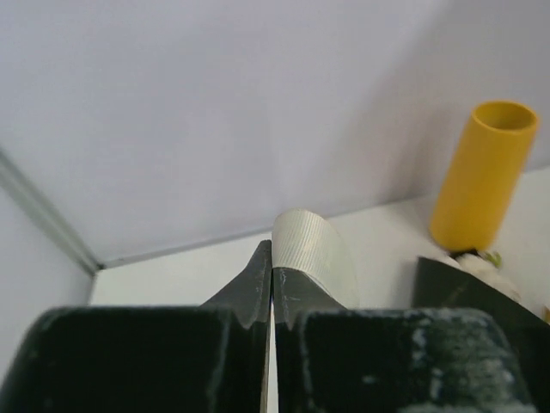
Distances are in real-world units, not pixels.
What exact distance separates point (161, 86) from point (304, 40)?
23.1cm

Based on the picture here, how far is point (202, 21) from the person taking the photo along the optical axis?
46.4cm

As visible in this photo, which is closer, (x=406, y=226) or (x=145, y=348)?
(x=145, y=348)

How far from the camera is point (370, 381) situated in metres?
0.029

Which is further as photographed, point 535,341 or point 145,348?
point 535,341

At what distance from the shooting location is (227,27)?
0.475m

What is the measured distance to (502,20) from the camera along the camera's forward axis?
530 mm

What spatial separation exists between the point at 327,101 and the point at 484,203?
0.312 metres

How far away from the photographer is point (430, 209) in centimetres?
73.5

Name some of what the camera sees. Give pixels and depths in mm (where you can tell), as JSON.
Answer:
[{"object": "ribbon", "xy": [314, 249]}, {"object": "vase", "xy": [482, 175], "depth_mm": 515}]

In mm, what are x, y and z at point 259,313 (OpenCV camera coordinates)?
(-4, 24, 74)

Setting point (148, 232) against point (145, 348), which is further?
point (148, 232)

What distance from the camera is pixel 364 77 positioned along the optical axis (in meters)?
0.558

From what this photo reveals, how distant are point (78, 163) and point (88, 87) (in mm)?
148

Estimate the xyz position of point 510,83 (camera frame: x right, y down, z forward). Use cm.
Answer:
(43.5, -23.0, 61.2)

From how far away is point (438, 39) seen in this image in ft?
1.751

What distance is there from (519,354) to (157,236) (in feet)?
2.171

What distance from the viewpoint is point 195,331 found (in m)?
0.032
